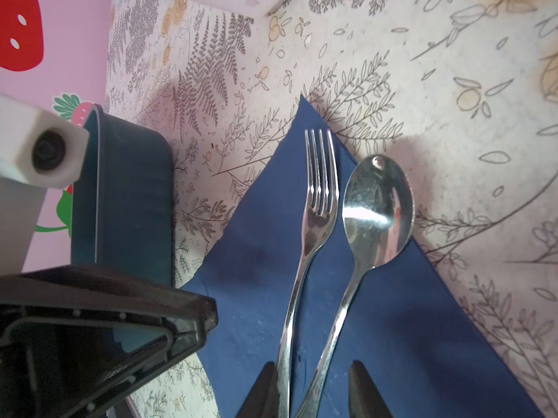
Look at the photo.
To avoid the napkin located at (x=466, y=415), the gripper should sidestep left.
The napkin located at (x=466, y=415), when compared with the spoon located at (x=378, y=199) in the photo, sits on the right.
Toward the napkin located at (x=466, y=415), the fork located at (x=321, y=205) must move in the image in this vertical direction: down.
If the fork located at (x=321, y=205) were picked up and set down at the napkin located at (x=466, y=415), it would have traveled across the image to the right.
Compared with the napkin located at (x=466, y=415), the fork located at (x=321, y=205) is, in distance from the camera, farther.
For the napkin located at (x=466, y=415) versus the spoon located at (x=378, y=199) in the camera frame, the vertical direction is down.
